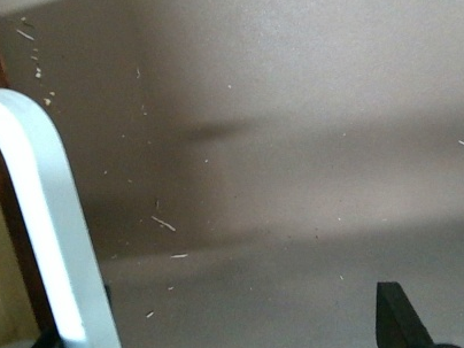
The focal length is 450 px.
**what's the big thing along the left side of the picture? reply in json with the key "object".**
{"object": "a shiny whitish bar with a rounded top corner"}

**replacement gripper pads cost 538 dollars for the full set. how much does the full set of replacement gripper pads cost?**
the full set costs 538 dollars.

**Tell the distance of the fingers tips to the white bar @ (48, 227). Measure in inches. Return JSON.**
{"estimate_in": 3.2}

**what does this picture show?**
a close view of a dull grey-brown surface scattered with little pale crumbs and shavings, with a shiny whitish bar on the left and a black gripper tip at the lower right.

